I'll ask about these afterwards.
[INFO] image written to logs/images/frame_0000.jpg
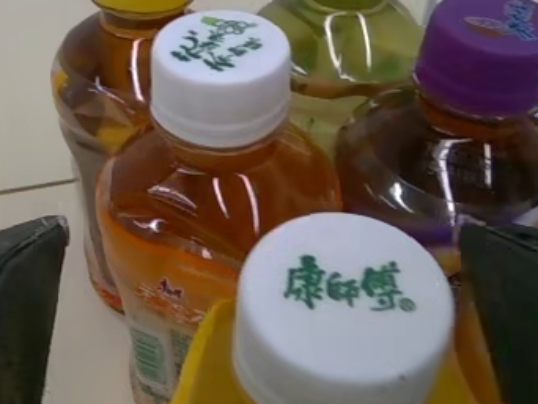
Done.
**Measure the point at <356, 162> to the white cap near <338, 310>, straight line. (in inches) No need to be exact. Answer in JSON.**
{"estimate_in": 3}

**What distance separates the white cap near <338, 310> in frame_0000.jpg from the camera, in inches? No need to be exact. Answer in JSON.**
{"estimate_in": 3}

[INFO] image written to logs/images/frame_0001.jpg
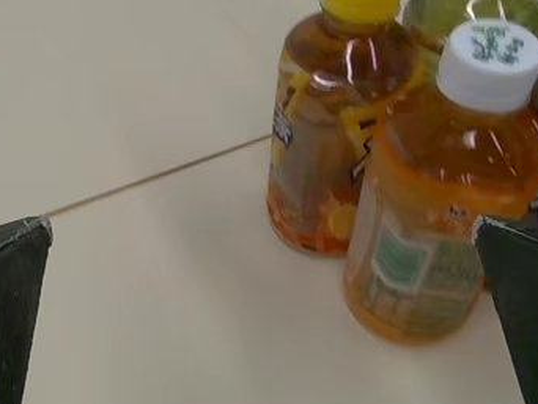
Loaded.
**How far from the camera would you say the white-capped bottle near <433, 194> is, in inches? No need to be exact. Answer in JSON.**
{"estimate_in": 9}

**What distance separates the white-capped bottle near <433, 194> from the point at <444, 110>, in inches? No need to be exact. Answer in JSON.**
{"estimate_in": 1}

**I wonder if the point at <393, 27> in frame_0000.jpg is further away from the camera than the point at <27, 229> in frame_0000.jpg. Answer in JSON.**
{"estimate": true}

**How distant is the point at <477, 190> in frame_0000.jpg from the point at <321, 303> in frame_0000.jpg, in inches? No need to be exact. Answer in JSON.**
{"estimate_in": 3}

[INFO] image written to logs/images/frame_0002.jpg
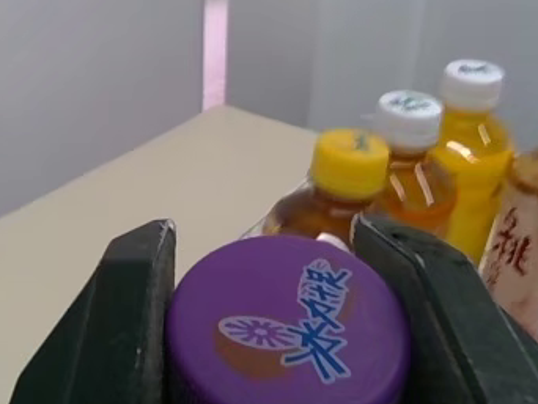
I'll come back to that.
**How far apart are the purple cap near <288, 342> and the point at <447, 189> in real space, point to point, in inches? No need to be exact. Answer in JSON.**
{"estimate_in": 10}

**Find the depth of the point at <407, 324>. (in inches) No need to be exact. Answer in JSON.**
{"estimate_in": 3}

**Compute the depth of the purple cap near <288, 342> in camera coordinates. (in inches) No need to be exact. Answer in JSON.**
{"estimate_in": 3}

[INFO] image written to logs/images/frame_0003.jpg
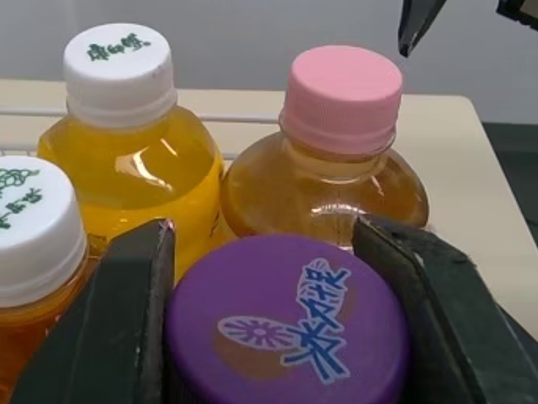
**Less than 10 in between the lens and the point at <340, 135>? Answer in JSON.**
{"estimate": true}

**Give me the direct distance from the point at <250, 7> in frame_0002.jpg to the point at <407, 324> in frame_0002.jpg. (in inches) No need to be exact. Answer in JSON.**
{"estimate_in": 40}

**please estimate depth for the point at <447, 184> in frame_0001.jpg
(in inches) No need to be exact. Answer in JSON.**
{"estimate_in": 8}

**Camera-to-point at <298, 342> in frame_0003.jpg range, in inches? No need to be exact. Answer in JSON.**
{"estimate_in": 3}

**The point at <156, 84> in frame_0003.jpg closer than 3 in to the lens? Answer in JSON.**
{"estimate": false}

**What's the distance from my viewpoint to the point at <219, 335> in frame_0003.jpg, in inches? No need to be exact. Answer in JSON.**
{"estimate_in": 3}

